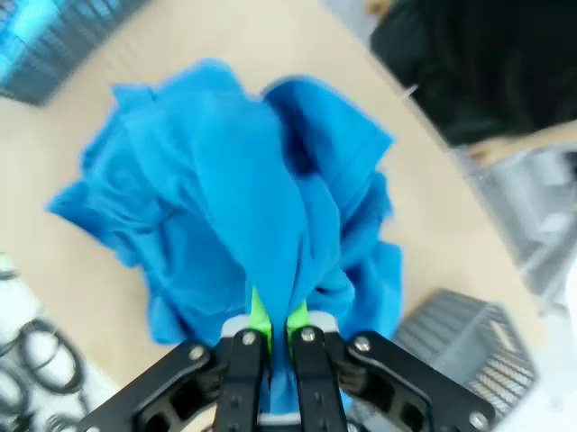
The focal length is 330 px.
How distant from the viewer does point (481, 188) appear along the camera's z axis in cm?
140.4

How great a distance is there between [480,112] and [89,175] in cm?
58.3

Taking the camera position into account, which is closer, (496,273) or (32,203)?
(32,203)

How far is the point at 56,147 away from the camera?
0.367m

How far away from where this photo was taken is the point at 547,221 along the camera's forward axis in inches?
57.47

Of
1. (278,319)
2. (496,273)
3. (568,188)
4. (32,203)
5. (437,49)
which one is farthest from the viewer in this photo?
(568,188)

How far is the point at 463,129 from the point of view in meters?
0.543

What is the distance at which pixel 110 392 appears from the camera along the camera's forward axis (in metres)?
0.542

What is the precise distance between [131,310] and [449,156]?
500 millimetres

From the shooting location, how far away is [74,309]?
0.389 m

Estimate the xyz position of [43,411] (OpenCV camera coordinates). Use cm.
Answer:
(-58.8, 44.8, 52.8)

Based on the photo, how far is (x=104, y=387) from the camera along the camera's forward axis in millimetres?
539

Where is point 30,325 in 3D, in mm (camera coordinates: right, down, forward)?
(-525, 203, 492)

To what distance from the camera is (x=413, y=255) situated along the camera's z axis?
44.0cm

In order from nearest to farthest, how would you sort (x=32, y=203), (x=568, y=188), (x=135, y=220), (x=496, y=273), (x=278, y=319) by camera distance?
(x=278, y=319) → (x=135, y=220) → (x=32, y=203) → (x=496, y=273) → (x=568, y=188)

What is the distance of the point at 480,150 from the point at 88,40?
714 millimetres

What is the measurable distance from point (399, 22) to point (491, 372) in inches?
24.90

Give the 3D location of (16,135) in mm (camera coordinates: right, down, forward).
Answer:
(-409, -136, 355)

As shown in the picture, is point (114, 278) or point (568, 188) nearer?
point (114, 278)

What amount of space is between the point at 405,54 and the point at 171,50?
0.391m

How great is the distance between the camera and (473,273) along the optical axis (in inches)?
17.97

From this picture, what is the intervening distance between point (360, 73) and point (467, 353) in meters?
0.474

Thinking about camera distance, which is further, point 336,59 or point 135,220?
point 336,59
